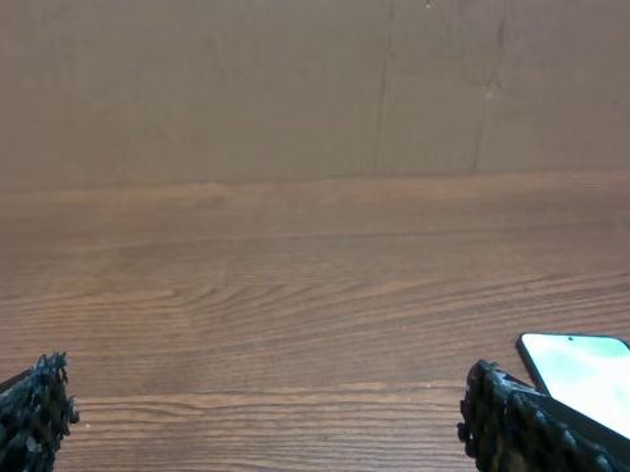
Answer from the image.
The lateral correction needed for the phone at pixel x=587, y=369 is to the right.
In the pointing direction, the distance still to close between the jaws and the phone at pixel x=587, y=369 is 0.15 metres.
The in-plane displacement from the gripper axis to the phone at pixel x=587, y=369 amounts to 0.22 metres to the right and 0.14 metres down.
